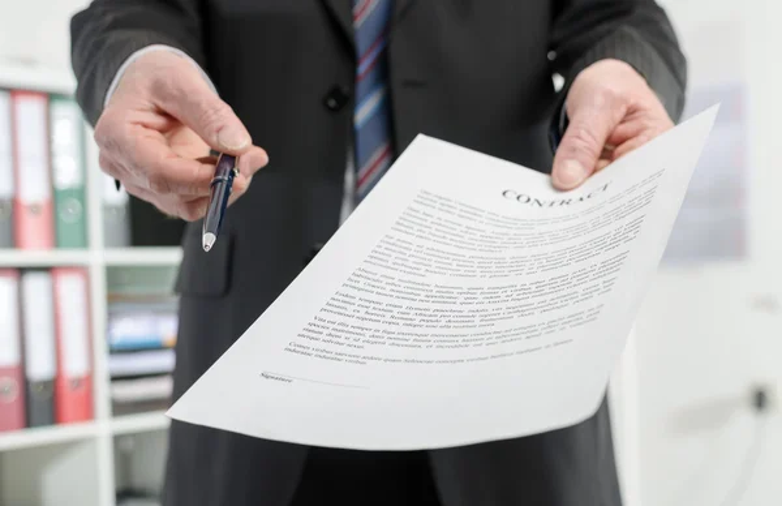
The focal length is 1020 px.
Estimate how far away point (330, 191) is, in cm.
69.2
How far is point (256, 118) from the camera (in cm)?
71.0
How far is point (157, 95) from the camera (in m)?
0.555
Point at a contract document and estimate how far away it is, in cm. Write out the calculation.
Pixel: (458, 305)
Opposite edges: (176, 419), (716, 114)
Span in pixels = sqrt((716 - 176)^2 + (419 - 114)^2) = 620 px
Physical span ≈ 31.0 cm
Distance from the camera = focal length * physical span / span in pixels = 1020 * 31.0 / 620 = 51.0 cm
